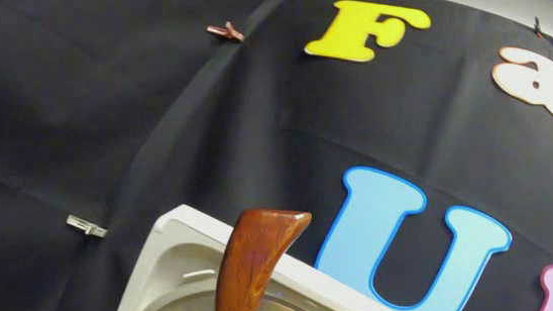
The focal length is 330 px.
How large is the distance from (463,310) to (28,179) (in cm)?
100.1

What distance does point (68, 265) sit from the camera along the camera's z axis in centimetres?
74.2

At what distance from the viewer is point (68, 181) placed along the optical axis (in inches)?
29.09

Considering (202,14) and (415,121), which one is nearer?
(415,121)

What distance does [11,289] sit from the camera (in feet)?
1.93

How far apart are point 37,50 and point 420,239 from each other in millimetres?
967

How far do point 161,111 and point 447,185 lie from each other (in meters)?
0.82

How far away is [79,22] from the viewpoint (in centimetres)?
69.3

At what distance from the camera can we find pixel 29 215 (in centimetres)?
64.9

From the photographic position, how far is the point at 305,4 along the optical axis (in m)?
1.01

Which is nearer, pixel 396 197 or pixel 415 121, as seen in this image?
pixel 396 197

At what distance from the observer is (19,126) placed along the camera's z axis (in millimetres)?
614

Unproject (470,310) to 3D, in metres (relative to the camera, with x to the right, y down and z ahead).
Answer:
(0.340, 0.255, 0.409)

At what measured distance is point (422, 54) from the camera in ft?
2.59

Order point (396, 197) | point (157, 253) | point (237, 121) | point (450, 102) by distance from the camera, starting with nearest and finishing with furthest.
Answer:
point (157, 253) → point (396, 197) → point (450, 102) → point (237, 121)

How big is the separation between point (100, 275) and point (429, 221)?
866 mm

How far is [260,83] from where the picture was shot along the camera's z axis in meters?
0.91

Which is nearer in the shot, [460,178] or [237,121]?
[460,178]

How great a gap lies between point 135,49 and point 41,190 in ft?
1.72

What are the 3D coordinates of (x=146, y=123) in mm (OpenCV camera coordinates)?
(-381, -125, 922)

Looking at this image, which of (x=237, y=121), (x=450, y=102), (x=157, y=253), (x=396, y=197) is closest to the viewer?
(x=157, y=253)

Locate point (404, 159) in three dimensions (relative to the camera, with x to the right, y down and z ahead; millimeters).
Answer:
(281, -6, 680)

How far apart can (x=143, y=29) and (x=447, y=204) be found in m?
0.93
